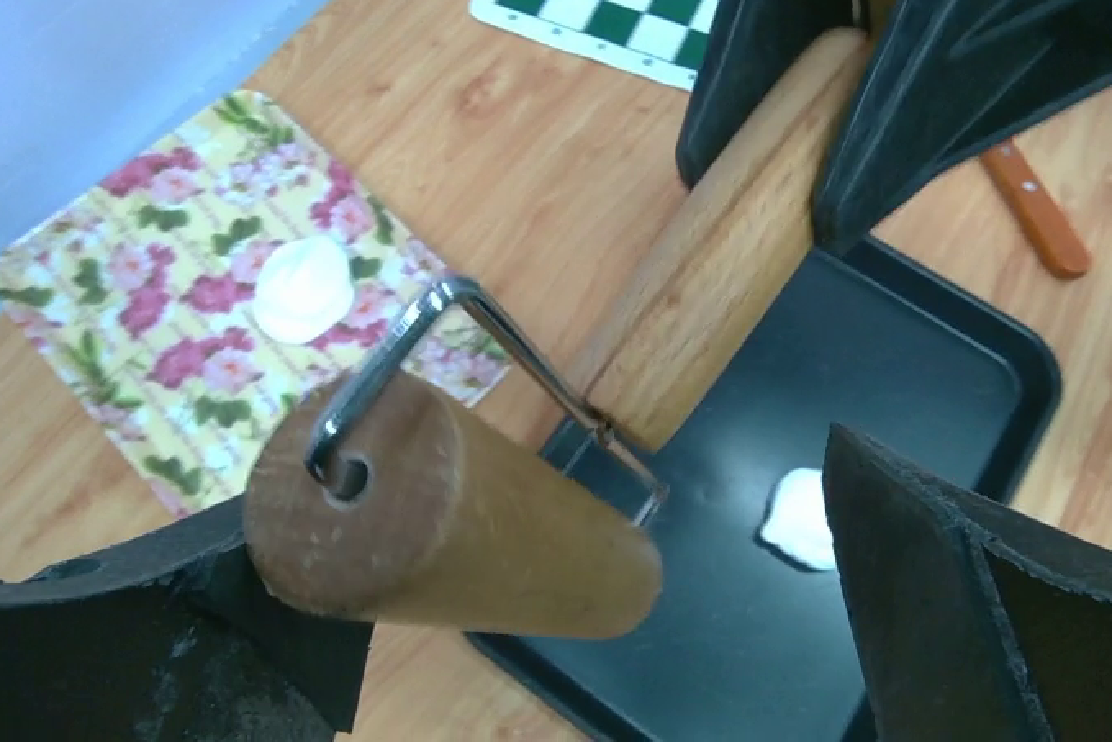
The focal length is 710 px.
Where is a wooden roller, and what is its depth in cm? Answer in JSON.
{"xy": [729, 251], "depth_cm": 12.2}
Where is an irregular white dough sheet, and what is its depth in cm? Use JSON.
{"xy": [796, 529], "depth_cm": 40.6}
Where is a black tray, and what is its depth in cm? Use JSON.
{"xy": [878, 352], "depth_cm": 45.9}
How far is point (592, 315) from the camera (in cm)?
46.5
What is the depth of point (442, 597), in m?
0.08
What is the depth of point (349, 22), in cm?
54.2
